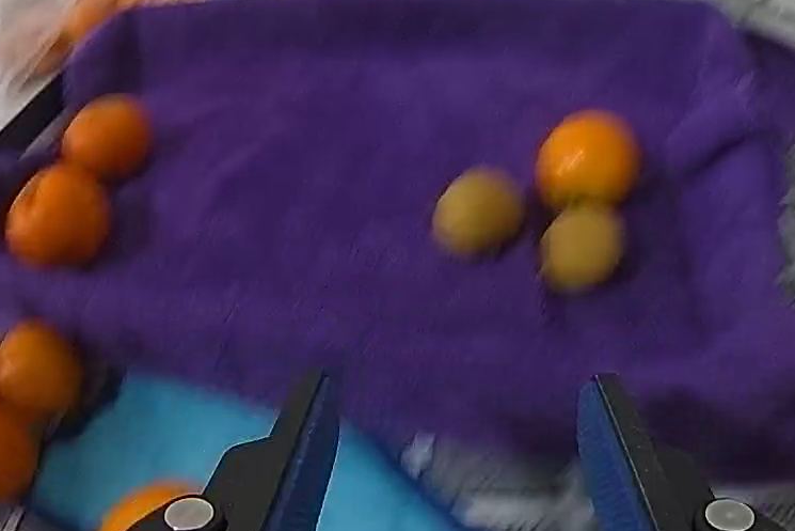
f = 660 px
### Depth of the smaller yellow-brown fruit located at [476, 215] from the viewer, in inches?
8.1 in

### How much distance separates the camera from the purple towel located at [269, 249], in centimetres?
23.0 cm

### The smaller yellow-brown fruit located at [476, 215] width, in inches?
1.2 in

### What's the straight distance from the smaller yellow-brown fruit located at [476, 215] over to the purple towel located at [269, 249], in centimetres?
7.8 cm

